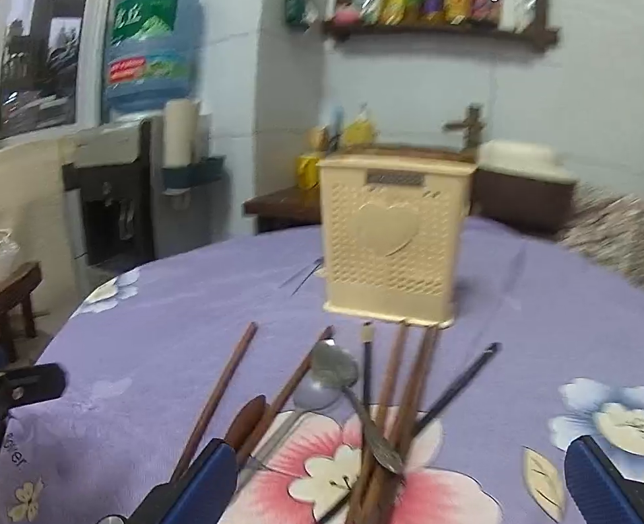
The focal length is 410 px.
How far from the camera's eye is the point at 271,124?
1.154 metres

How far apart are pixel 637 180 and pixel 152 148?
4.678 ft

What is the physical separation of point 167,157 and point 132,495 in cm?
90.3

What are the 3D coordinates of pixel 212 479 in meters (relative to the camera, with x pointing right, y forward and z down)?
(-0.030, 0.090, 0.053)

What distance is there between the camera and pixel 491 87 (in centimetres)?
114.2

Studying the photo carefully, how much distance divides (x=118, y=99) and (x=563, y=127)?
1.316 meters

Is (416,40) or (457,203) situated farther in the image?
(416,40)

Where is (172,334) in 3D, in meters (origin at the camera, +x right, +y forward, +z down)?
(-0.153, 0.387, 0.067)

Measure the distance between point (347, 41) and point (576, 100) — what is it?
0.792 metres

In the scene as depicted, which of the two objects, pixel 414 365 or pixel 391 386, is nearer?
pixel 391 386

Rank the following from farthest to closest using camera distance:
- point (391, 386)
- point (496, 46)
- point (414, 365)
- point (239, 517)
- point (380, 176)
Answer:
point (496, 46) → point (380, 176) → point (414, 365) → point (391, 386) → point (239, 517)

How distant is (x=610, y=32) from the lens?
0.905 metres

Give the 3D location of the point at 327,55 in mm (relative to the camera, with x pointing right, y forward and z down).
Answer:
(-11, 1338, -749)

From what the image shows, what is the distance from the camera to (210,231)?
1.241 meters

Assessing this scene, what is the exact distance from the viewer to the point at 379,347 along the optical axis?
0.353 metres

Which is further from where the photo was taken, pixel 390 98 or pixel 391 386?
pixel 390 98

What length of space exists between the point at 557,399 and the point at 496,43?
122.1cm

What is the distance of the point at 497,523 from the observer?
16.9 cm

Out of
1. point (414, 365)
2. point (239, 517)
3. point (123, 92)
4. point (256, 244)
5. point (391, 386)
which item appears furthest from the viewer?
point (123, 92)

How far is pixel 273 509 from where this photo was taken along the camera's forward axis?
0.193m

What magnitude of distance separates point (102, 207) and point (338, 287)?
3.118ft

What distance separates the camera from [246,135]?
1102mm

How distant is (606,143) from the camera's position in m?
1.025
